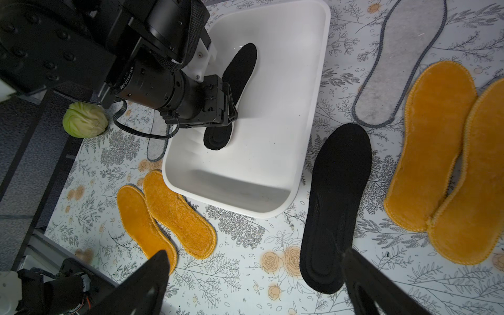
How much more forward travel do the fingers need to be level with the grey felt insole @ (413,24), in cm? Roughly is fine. 30 cm
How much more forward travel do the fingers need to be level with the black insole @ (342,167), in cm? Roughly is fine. 18 cm
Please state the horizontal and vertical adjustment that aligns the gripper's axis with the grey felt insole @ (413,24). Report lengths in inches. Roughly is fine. Right by 10 in and up by 6 in
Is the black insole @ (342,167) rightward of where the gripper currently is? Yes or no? Yes
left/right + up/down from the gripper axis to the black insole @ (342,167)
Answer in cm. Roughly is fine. Right by 14 cm and down by 5 cm
